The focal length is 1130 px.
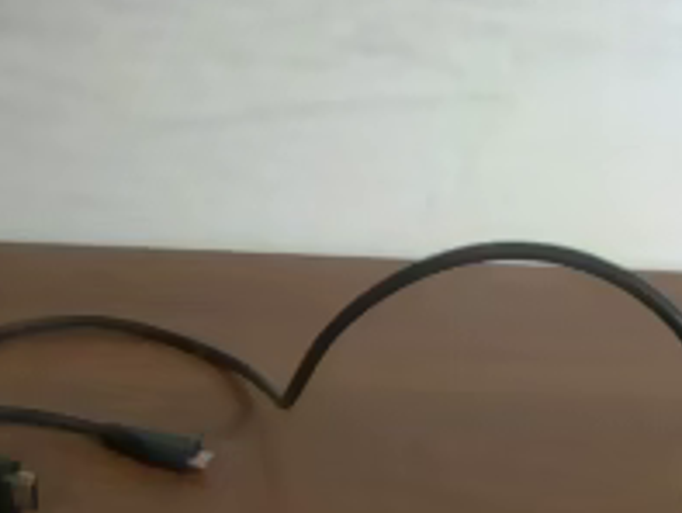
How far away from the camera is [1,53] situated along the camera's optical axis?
0.586m

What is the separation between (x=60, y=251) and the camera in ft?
2.019

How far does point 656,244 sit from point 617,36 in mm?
124

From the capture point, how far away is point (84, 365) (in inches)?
19.75

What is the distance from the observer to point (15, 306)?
0.549m

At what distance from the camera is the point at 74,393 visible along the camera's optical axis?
0.481m

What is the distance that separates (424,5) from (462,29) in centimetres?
2.4

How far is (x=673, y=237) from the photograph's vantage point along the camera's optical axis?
0.661 meters

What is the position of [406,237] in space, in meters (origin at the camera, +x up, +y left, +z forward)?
(0.009, -0.037, 0.644)

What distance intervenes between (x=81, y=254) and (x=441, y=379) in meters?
0.217

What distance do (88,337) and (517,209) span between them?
0.256 meters

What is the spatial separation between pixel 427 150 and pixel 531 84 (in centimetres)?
6.5

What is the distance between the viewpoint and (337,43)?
599 millimetres

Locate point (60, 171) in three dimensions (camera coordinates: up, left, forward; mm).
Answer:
(44, 151, 611)

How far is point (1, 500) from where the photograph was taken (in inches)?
15.42

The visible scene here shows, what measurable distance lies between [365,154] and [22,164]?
184mm

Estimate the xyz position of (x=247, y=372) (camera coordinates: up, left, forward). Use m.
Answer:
(-0.053, 0.042, 0.506)

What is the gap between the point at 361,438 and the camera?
0.467 metres
